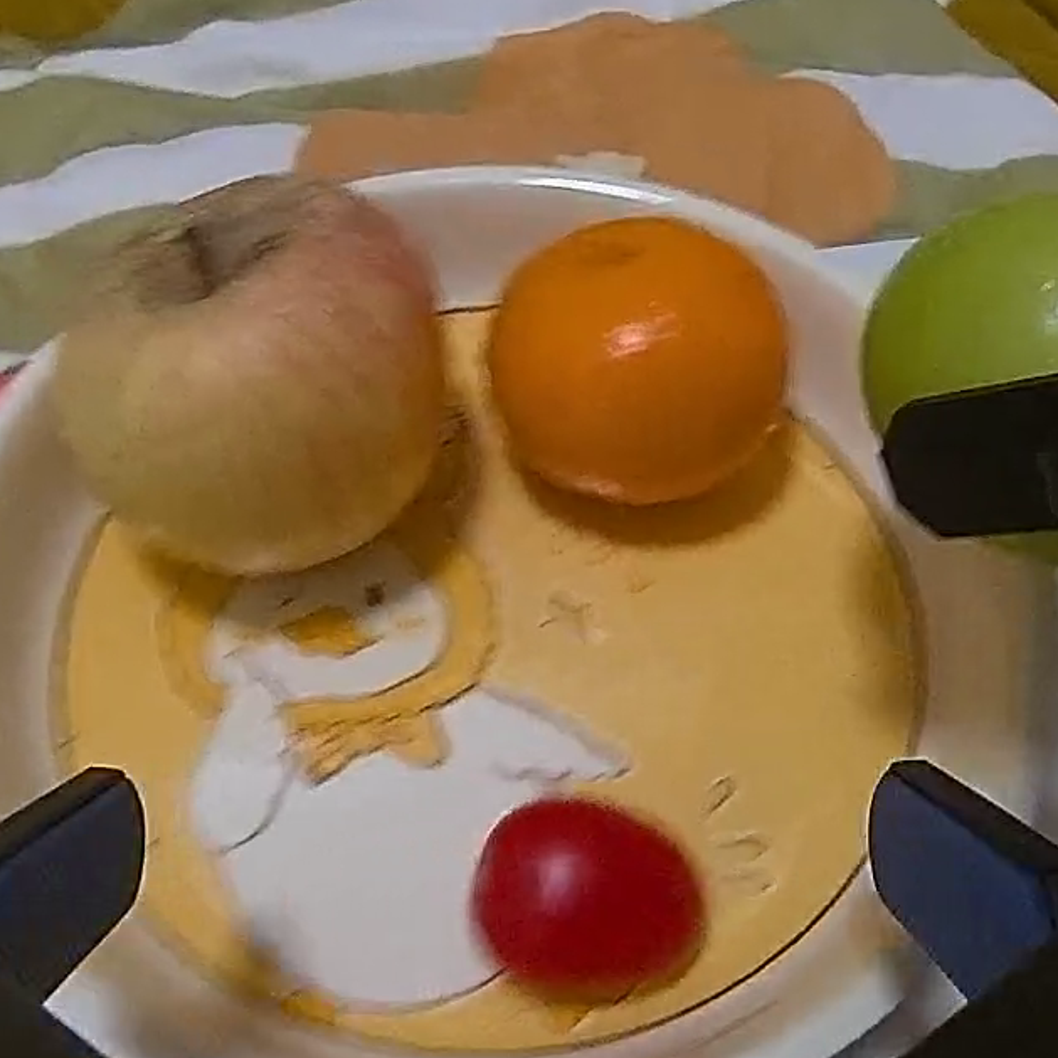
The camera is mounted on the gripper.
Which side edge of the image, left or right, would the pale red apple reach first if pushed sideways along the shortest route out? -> Left.
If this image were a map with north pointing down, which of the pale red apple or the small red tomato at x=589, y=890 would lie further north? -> The small red tomato.
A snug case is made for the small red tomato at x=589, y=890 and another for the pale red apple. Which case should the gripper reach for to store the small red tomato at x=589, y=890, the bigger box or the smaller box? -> The smaller box.
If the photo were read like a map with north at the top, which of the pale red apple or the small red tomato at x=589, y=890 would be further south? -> The small red tomato.
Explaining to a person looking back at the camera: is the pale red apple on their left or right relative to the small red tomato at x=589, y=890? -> Right.
